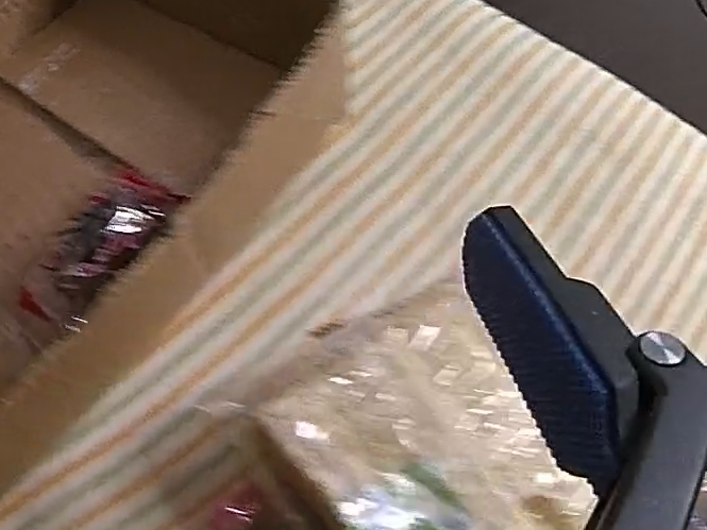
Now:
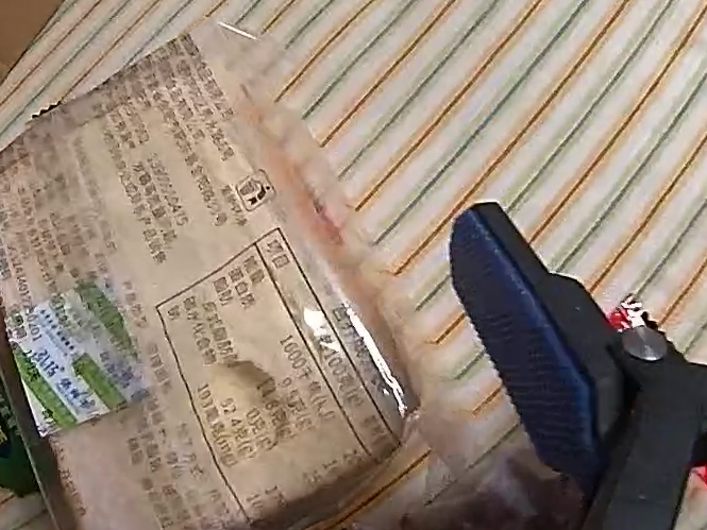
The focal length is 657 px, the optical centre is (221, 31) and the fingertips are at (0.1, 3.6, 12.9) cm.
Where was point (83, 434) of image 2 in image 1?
out of view
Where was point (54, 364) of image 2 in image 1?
out of view
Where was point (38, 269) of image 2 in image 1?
[360, 459]
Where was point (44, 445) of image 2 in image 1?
out of view
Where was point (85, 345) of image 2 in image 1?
[418, 511]
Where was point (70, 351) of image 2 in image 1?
[404, 518]
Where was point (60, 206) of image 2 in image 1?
[372, 408]
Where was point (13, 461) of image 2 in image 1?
out of view
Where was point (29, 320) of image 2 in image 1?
[357, 500]
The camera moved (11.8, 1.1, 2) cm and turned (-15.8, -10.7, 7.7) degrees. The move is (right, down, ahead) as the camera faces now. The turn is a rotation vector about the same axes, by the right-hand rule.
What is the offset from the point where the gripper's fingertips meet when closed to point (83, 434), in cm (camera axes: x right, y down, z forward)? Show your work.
Match in image 1: out of view, so can't triangulate
Depth ~ 11.2 cm
Right of the camera ~ -2.8 cm
Down from the camera ~ 8.2 cm
From the fingertips = (right, down, depth) - fingertips = (-2.8, 8.2, 11.2) - (0.1, 3.6, 12.9) = (-2.9, 4.6, -1.7) cm
Between the fingers? no
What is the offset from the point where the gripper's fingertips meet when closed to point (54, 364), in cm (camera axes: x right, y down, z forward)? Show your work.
Match in image 1: out of view, so can't triangulate
Depth ~ 12.2 cm
Right of the camera ~ -3.5 cm
Down from the camera ~ 7.0 cm
From the fingertips = (right, down, depth) - fingertips = (-3.5, 7.0, 12.2) - (0.1, 3.6, 12.9) = (-3.6, 3.4, -0.7) cm
Between the fingers? no
